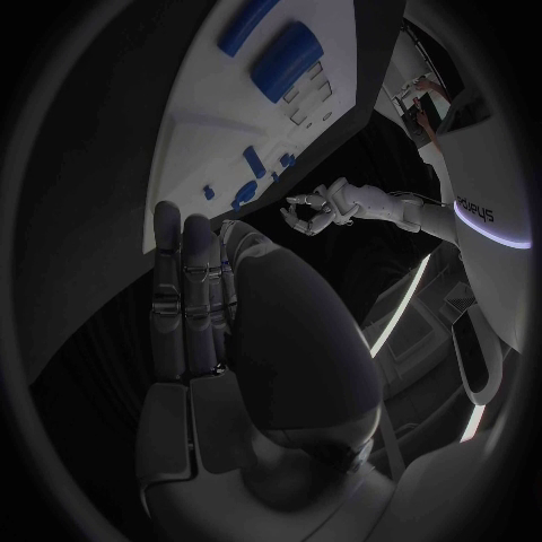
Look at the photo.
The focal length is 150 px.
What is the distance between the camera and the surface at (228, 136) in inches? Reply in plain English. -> The range from the camera to the surface at (228, 136) is 5.5 inches.
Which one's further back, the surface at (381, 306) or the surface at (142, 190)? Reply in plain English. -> In this photo, of the surface at (381, 306) and the surface at (142, 190), the more distant one is the surface at (381, 306).
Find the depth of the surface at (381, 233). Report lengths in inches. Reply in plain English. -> From the lens, the surface at (381, 233) is about 44.0 inches away.
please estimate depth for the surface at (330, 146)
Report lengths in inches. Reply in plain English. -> As far as I can tell, the surface at (330, 146) is 20.2 inches from the camera.
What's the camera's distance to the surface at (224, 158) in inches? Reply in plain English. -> Seen from the camera, the surface at (224, 158) lies at a depth of 6.6 inches.
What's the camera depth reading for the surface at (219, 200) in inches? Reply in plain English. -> The picture puts the surface at (219, 200) at a depth of 11.6 inches.
